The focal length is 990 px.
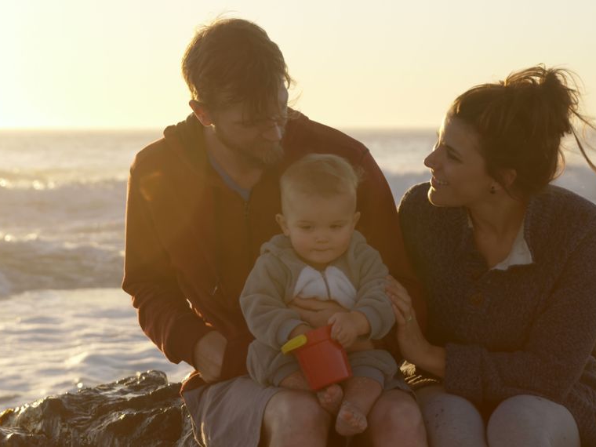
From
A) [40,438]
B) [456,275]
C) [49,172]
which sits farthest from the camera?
[49,172]

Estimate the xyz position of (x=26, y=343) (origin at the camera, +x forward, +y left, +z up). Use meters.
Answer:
(8.87, 2.44, -1.08)

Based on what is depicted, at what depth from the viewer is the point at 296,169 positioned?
334 centimetres

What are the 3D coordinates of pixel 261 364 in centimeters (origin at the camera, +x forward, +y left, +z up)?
(329, 12, -47)

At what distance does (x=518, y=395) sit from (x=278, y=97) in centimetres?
129

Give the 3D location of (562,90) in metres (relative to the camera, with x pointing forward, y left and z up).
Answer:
(3.45, -0.91, 0.46)

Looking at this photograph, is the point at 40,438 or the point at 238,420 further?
the point at 40,438

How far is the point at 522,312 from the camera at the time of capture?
3.54 metres

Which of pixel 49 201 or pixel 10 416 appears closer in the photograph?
pixel 10 416

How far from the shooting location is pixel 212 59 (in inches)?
132

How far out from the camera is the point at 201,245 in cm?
364

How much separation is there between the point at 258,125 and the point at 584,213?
117 cm

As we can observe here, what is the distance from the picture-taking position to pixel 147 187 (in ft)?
12.0

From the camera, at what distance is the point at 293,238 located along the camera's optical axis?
3.35m

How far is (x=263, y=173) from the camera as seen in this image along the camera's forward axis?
362 centimetres

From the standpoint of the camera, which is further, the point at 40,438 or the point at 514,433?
the point at 40,438

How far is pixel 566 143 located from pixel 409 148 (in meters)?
55.3

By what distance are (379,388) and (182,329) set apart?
2.65 feet

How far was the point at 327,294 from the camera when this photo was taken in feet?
11.0

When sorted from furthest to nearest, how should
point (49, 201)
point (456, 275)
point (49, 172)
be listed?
point (49, 172)
point (49, 201)
point (456, 275)

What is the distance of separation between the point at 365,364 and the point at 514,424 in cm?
51

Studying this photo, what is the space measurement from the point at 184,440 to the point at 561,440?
60.6 inches

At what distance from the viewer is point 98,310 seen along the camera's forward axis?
10532 millimetres
